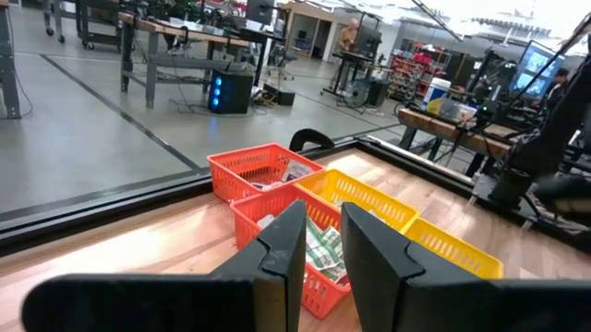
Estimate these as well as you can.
### Pick the nearer of the spot at (x=372, y=59) and the spot at (x=253, y=121).
Should be the spot at (x=253, y=121).

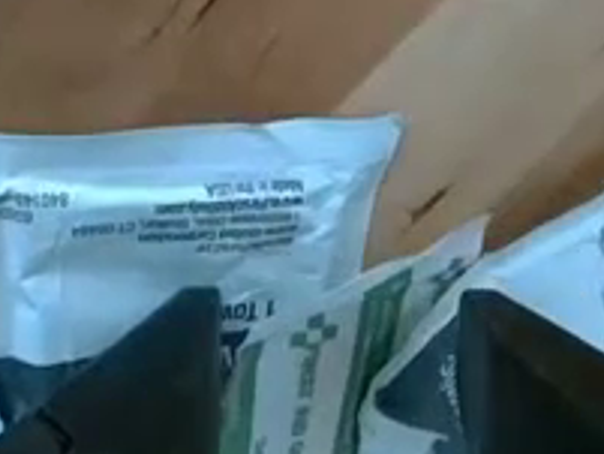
### Pick the nearer of the spot at (x=386, y=392) and the spot at (x=130, y=362).
Should be the spot at (x=130, y=362).

